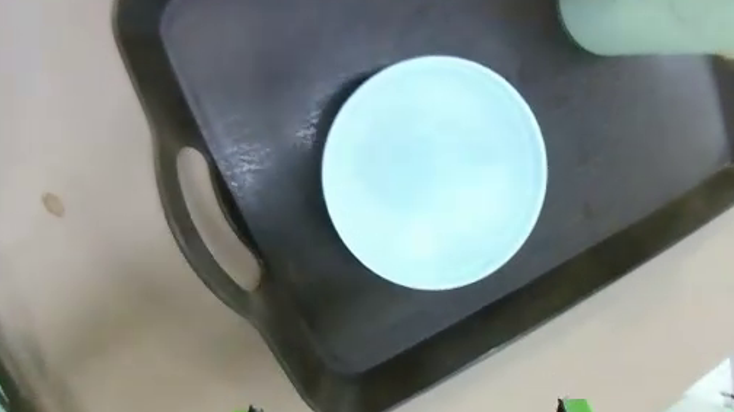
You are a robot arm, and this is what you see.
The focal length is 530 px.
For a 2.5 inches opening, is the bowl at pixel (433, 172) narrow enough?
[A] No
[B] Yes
A
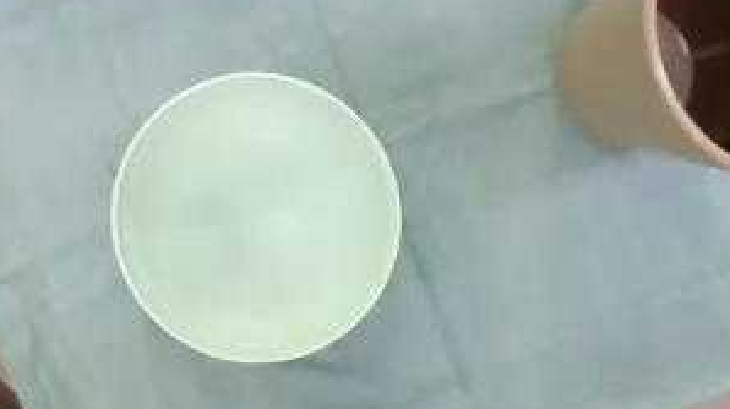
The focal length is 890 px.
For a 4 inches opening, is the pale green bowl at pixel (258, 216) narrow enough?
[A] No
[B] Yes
A
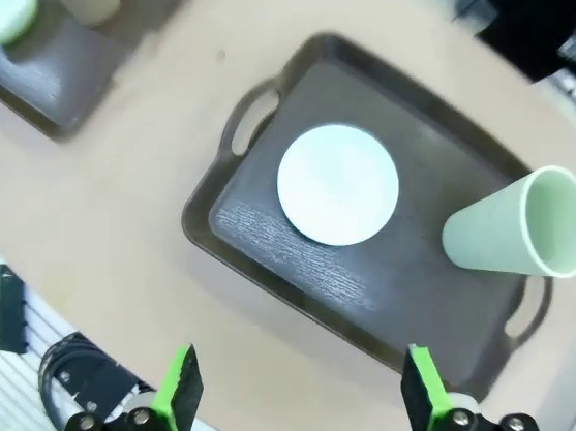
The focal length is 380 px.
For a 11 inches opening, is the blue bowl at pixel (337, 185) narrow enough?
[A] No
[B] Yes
B
